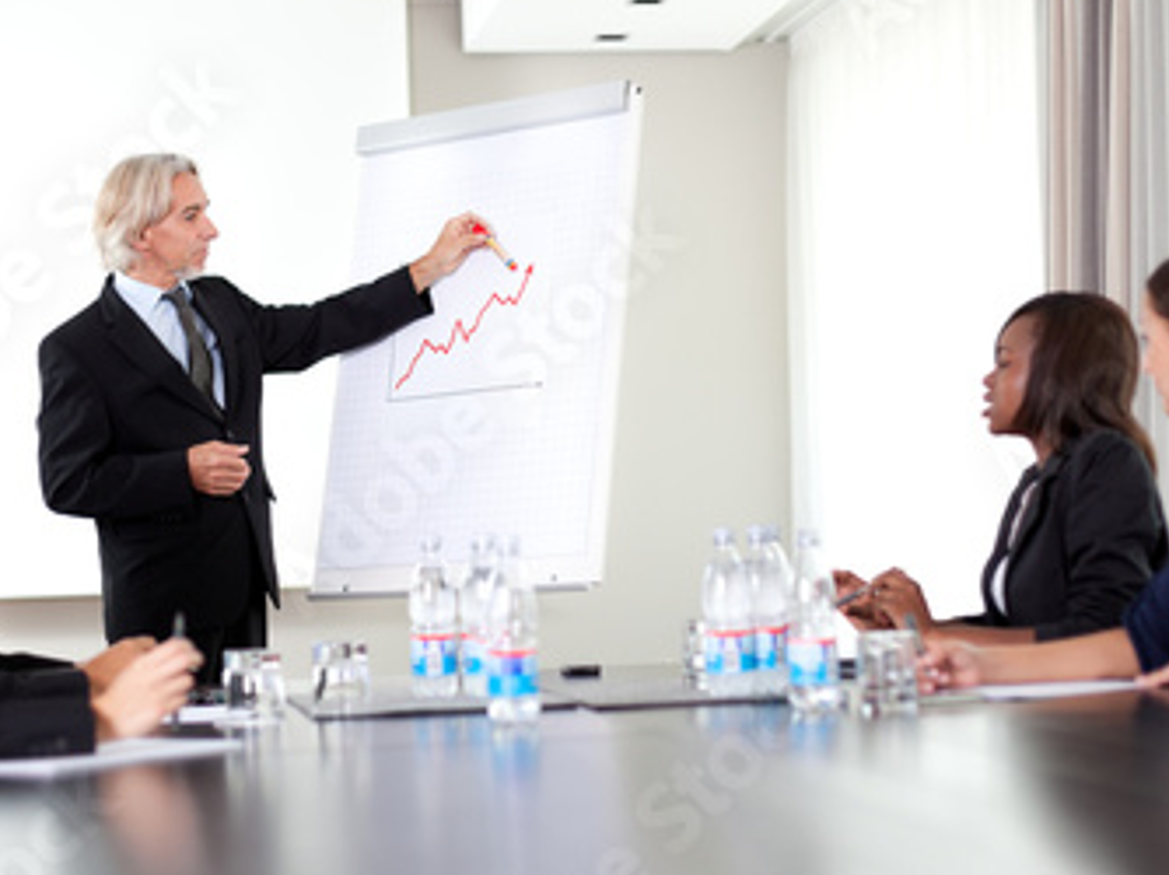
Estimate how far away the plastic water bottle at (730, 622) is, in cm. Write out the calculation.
Edge pixels: (721, 529), (729, 694)
Actual size ≈ 24.4 cm
Size in pixels = √((729 − 721)² + (694 − 529)²) = 165 px
Focal length ≈ 1920 px
Distance = focal length × actual size / size in pixels = 1920 × 24.4 / 165 = 283.9 cm
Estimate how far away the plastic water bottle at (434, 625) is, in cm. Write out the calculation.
Edge pixels: (432, 538), (437, 694)
Actual size ≈ 24.5 cm
Size in pixels = √((437 − 432)² + (694 − 538)²) = 156 px
Distance = focal length × actual size / size in pixels = 1920 × 24.5 / 156 = 301.5 cm
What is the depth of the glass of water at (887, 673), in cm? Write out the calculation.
Edge pixels: (888, 630), (888, 715)
Actual size ≈ 11.4 cm
Size in pixels = 715 − 630 = 85 px
Distance = focal length × actual size / size in pixels = 1920 × 11.4 / 85 = 257.5 cm
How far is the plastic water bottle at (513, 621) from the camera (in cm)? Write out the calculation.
Edge pixels: (507, 541), (515, 723)
Actual size ≈ 25.1 cm
Size in pixels = √((515 − 507)² + (723 − 541)²) = 182 px
Distance = focal length × actual size / size in pixels = 1920 × 25.1 / 182 = 264.8 cm
